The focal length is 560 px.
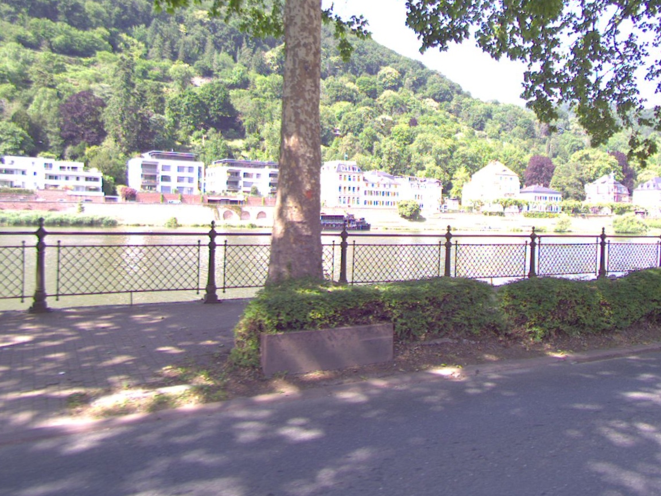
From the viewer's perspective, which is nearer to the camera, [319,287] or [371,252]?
[319,287]

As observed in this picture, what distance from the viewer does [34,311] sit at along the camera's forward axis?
7989mm

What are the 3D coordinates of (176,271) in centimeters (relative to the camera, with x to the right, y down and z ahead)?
(-248, 35, 922)

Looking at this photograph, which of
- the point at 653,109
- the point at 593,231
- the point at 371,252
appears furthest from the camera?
the point at 653,109

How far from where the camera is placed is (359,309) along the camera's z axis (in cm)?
620

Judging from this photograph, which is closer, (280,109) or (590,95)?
(280,109)

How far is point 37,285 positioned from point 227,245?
284 centimetres

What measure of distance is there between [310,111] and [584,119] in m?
12.7

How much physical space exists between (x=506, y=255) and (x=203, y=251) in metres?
6.90

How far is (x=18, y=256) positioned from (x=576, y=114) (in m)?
15.7

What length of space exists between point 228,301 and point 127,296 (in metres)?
1.55

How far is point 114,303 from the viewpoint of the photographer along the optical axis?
865 centimetres

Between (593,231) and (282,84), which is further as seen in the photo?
(593,231)

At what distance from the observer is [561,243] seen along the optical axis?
13.5 metres

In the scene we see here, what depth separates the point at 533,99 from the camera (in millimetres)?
15887

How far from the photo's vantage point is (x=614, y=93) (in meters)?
16.5

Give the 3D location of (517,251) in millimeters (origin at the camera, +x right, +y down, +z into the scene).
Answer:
(4279, 81, 12787)

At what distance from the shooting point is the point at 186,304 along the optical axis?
867cm

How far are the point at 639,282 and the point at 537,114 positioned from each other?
893cm

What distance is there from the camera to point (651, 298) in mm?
8601

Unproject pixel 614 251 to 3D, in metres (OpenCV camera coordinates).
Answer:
(7.36, 0.07, 14.42)

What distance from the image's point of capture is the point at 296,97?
6475mm

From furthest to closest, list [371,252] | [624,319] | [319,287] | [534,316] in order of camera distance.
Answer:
[371,252] > [624,319] > [534,316] > [319,287]
